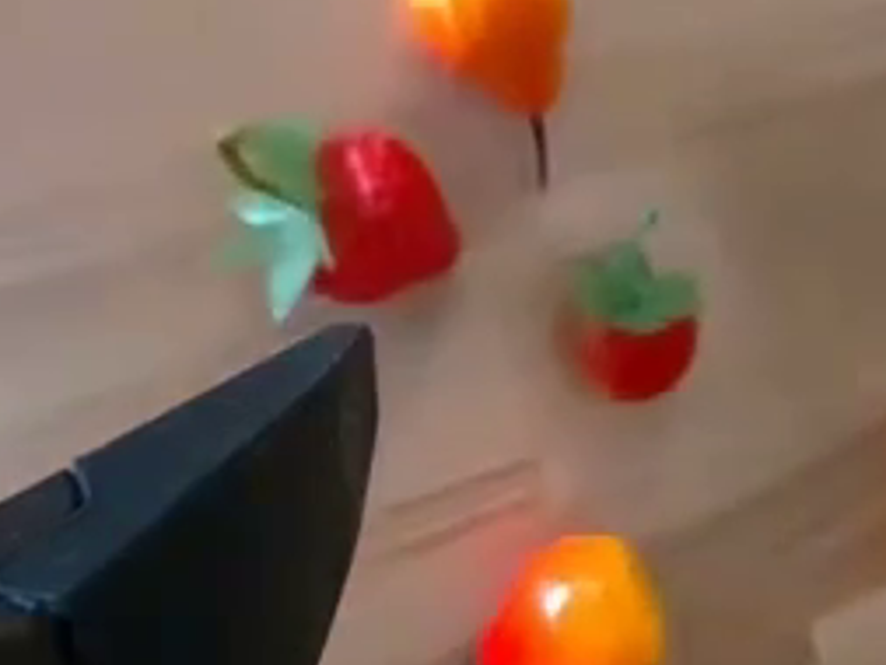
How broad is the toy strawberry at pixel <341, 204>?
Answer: Approximately 38 millimetres.
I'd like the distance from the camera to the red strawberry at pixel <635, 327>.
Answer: Approximately 224 millimetres.
